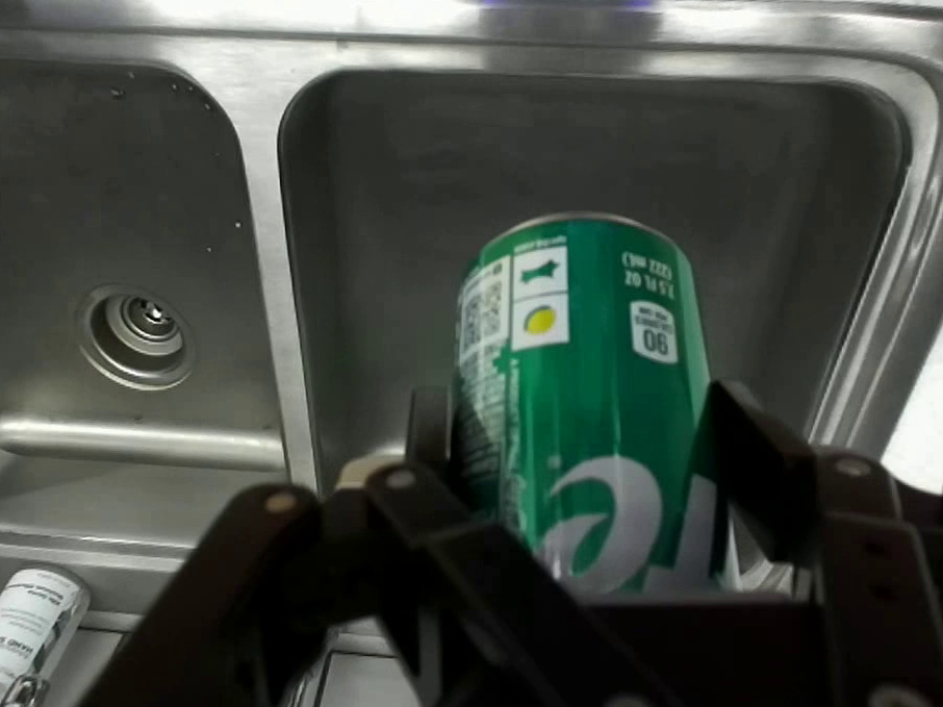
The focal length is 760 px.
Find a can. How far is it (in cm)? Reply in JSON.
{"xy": [602, 384], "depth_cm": 14.0}
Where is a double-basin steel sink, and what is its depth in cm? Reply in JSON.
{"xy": [265, 237], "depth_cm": 48.2}
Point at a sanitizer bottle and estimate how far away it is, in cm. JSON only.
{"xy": [14, 629], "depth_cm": 63.5}
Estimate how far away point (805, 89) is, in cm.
49.0
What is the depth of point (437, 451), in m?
0.14
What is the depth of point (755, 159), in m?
0.54
